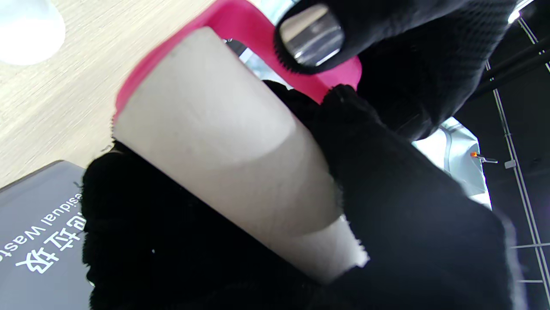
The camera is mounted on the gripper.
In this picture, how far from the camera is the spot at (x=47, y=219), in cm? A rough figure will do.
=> The depth is 21 cm.
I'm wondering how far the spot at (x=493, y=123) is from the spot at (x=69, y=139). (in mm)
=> Around 3243 mm, point to point.
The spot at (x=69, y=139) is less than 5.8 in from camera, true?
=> No
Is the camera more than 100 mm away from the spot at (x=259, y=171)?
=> No
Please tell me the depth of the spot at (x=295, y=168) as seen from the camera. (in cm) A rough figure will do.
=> About 8 cm.
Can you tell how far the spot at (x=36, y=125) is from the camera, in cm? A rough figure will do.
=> The spot at (x=36, y=125) sits about 21 cm away.
